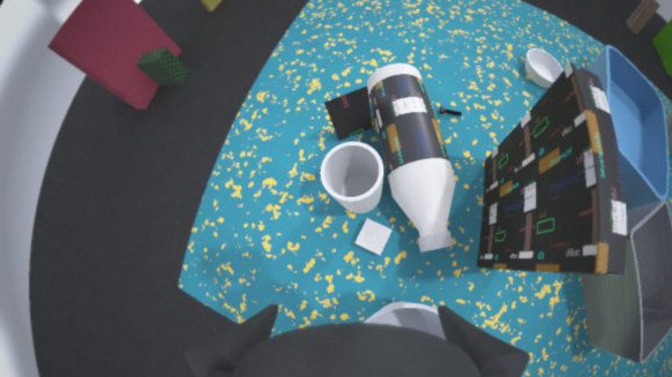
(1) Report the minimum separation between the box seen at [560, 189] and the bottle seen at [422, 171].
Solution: 3.8cm.
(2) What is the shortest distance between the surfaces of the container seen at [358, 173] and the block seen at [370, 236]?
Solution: 0.8cm.
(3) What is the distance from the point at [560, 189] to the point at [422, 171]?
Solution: 11.3cm.
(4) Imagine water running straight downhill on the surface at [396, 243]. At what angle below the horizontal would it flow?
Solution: 0 deg.
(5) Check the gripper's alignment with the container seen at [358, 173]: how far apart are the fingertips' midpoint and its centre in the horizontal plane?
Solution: 9.8cm.
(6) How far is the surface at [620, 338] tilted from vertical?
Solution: 0 deg.
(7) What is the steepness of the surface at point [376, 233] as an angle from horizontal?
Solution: 0 deg.
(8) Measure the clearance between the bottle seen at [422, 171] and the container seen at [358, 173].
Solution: 0.7cm.
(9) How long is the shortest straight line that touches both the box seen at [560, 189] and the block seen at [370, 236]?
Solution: 9.5cm.
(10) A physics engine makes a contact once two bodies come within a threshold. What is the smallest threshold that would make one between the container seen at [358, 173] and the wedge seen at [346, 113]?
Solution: 4.1cm.
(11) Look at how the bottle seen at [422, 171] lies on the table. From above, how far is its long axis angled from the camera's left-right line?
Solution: 81 deg.
